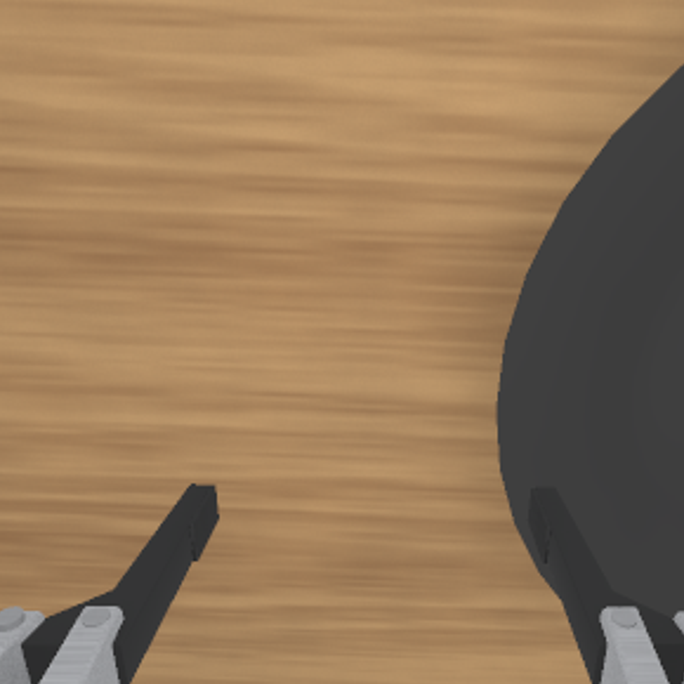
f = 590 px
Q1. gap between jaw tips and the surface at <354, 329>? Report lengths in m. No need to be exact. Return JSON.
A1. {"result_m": 0.07}

